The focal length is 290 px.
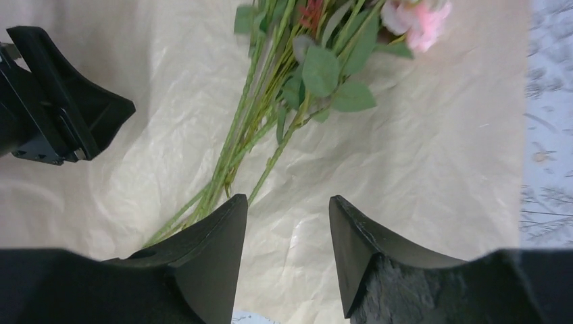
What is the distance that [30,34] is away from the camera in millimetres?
184

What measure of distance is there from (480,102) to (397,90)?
0.07 m

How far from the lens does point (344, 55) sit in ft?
0.77

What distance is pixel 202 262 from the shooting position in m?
0.07

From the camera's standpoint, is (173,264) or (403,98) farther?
(403,98)

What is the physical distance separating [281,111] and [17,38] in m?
0.19

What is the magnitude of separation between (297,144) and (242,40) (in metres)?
0.12

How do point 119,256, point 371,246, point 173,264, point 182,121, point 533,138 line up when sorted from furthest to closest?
point 119,256, point 182,121, point 533,138, point 371,246, point 173,264

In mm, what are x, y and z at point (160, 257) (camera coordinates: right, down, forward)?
(-31, 22, 70)

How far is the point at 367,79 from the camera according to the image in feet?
0.91

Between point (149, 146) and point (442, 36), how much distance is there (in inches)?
12.74

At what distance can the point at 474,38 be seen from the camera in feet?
0.84

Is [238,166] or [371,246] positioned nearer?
[371,246]

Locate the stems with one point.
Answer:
(236, 148)

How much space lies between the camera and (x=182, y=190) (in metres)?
0.33

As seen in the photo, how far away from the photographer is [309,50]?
0.23m

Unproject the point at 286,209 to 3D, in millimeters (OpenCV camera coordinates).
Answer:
(-3, 46, 306)

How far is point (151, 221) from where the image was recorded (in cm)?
34.6
